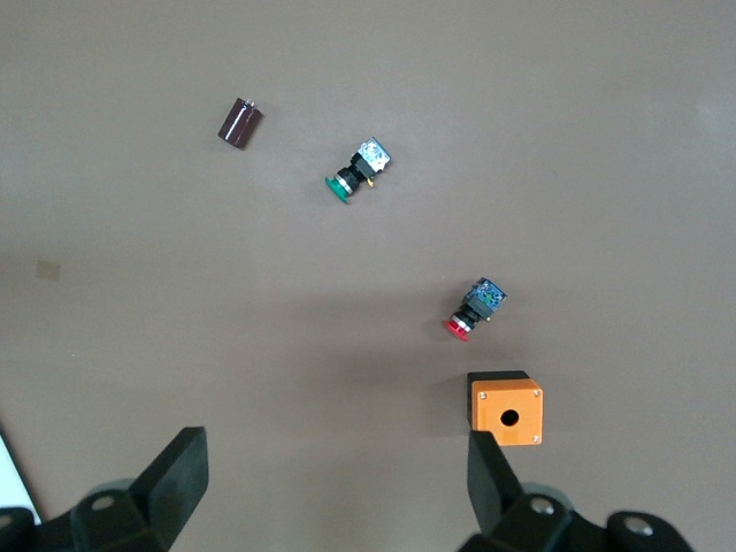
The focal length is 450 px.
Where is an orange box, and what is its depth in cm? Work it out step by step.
Pixel: (504, 399)
Opposite edges: (506, 372), (506, 444)
Apparent span = 444 - 372 = 72 px
Actual span ≈ 8.8 cm
Distance = focal length * actual span / apparent span = 450 * 8.8 / 72 = 55.0 cm
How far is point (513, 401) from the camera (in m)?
0.52
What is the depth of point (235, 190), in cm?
55.5
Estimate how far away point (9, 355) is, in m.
0.59
